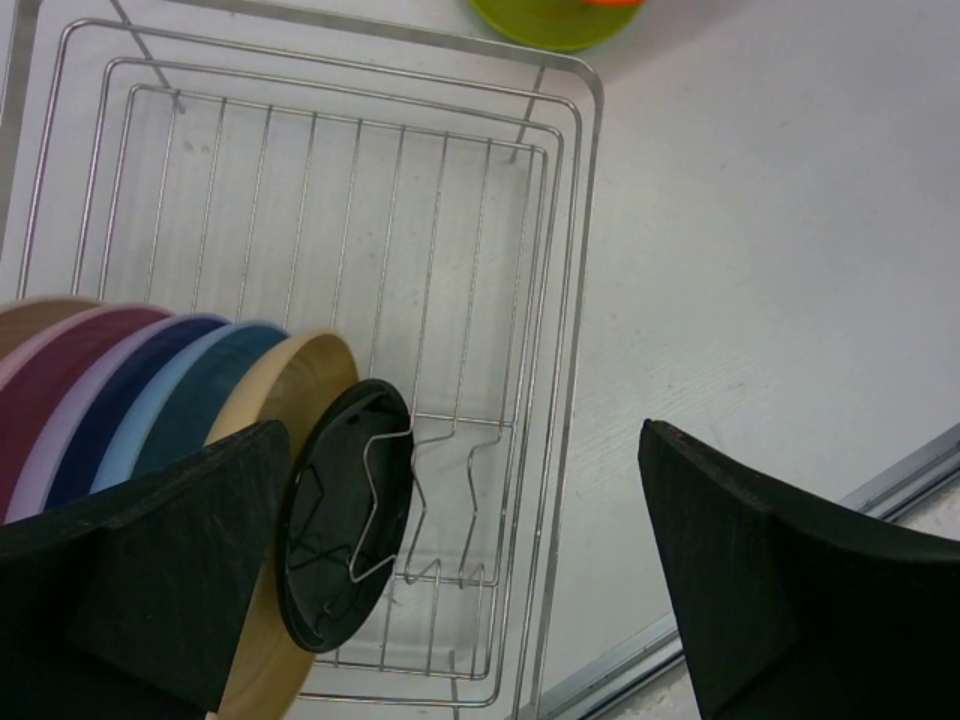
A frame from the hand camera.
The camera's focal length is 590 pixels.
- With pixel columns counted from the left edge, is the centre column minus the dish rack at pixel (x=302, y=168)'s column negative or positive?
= positive
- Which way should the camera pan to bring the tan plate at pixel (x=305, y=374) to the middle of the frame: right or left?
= left
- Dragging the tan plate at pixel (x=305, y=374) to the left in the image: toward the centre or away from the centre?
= away from the centre
